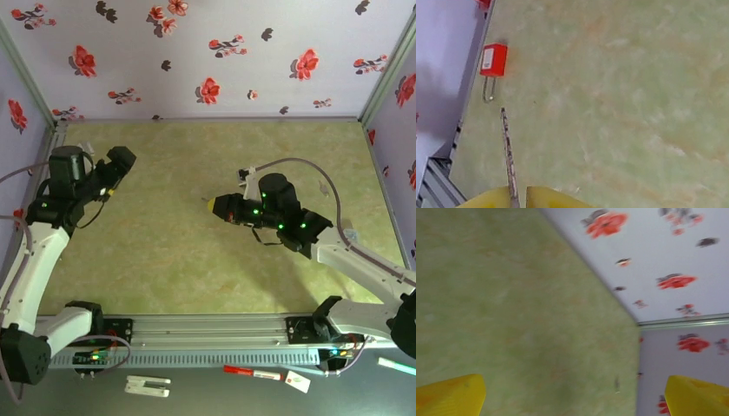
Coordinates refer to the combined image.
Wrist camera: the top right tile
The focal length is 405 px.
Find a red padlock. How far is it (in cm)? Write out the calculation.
Location: (493, 60)
Edge pixels: (487, 102), (496, 44)
Apparent size = √((496 - 487)² + (102 - 44)²) = 59 px
Physical size ≈ 9.1 cm
Depth = focal length × physical size / apparent size = 405 × 9.1 / 59 = 62.5 cm
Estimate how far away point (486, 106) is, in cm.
60.8
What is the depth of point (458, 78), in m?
0.760
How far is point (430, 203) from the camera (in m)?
0.697
